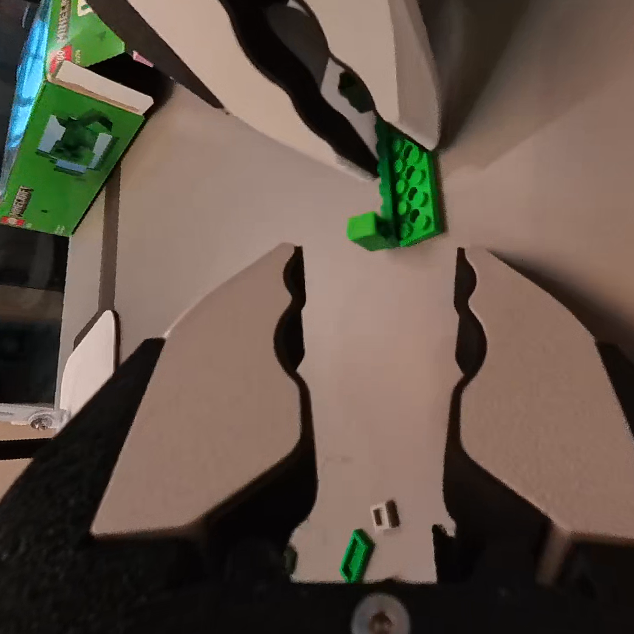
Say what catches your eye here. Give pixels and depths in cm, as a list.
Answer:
- green cardboard box (70,149): 46.7 cm

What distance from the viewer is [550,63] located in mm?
125

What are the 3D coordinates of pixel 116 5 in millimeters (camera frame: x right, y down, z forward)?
(-58, -94, 148)

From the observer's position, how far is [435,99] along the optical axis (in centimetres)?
13.8

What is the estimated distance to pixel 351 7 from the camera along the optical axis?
0.396 ft

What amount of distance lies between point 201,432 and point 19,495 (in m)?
0.02

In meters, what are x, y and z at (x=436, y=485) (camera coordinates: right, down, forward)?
(0.037, 0.049, 0.144)

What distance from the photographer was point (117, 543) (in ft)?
0.22

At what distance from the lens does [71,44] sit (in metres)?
0.39

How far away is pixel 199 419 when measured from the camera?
8.1 cm

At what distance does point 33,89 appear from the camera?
17.21 inches

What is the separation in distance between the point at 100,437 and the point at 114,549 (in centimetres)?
1.9

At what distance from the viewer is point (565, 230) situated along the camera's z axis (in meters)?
0.12
